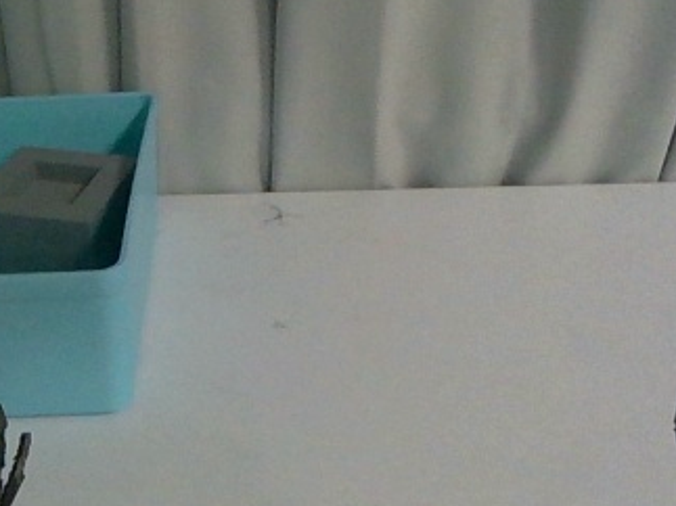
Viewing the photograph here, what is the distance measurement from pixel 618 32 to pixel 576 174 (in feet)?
0.417

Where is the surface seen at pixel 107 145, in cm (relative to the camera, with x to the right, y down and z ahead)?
(-17.3, -8.1, 61.0)

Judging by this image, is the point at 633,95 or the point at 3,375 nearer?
the point at 3,375

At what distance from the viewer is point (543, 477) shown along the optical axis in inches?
17.80

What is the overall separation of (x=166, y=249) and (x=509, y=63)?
0.303 metres

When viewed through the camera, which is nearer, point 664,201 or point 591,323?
point 591,323

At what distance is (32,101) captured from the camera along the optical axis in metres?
0.585

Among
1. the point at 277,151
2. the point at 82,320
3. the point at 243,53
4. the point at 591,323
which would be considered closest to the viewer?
the point at 82,320

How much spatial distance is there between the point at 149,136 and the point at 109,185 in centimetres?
4.8

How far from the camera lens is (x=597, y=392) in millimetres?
510

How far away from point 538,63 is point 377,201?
0.166 metres

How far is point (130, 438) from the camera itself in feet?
1.500

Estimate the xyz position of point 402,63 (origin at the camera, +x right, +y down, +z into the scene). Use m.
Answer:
(0.048, -0.144, 0.639)

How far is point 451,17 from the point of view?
63.1 cm

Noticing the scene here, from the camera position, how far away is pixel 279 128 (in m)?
0.658

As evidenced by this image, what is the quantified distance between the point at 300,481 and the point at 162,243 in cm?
24.9

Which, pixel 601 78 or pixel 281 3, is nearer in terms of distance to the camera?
pixel 281 3

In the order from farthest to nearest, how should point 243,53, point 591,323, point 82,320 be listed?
point 243,53
point 591,323
point 82,320

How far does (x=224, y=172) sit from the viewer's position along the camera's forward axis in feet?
2.232

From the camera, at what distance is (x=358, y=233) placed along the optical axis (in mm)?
647

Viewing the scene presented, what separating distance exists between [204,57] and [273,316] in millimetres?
207

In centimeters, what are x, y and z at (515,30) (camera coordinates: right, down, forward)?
(13.4, -17.1, 64.8)

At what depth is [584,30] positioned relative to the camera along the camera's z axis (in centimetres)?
64.0
